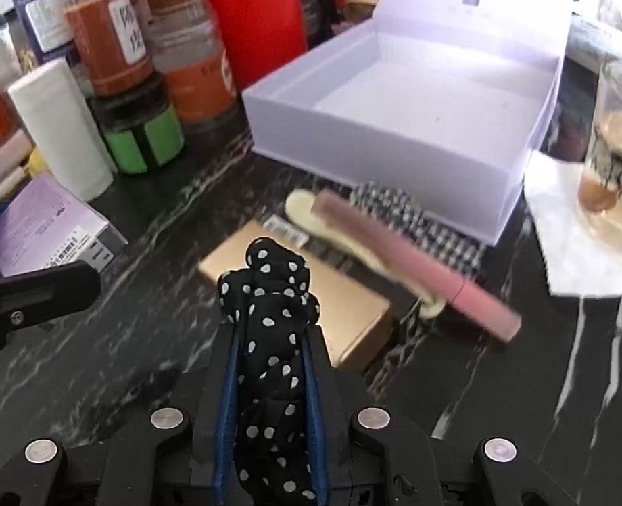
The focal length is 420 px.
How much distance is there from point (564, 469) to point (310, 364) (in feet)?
0.525

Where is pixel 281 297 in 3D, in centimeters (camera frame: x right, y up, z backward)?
(-0.8, -1.3, -11.9)

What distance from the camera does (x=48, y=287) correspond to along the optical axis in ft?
0.394

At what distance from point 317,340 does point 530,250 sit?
20.2cm

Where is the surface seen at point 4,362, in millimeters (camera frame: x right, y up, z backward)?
(-217, -83, -232)

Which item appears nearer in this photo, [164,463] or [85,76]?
[164,463]

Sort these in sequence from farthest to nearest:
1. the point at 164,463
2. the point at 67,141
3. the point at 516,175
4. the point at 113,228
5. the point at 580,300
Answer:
1. the point at 67,141
2. the point at 516,175
3. the point at 580,300
4. the point at 113,228
5. the point at 164,463

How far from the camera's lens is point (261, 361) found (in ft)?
0.348

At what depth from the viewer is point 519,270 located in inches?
9.45

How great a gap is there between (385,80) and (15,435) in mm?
460

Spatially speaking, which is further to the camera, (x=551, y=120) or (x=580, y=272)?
(x=551, y=120)

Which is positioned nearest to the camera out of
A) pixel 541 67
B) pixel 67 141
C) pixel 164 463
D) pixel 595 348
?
pixel 164 463

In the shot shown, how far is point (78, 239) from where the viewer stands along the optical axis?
0.142 metres

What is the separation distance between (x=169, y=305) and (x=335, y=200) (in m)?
0.126

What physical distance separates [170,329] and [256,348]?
15.5cm

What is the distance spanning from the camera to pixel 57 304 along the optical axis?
0.122 m

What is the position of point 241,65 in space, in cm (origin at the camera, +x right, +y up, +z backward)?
(-7.1, 19.8, -40.3)

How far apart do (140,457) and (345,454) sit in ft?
0.120

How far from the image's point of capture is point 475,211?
0.822ft

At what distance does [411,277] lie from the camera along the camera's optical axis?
0.218m

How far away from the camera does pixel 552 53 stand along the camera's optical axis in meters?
0.323

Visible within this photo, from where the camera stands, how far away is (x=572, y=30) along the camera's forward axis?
0.409 m
